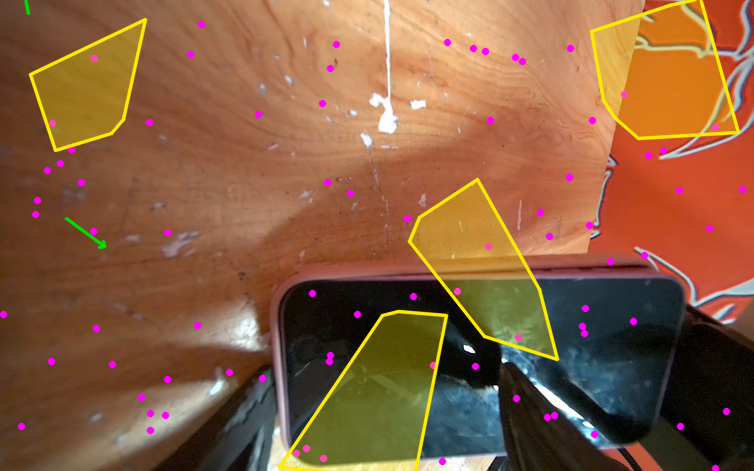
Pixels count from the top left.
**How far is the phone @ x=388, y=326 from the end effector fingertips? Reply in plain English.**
Distance is 20 millimeters.

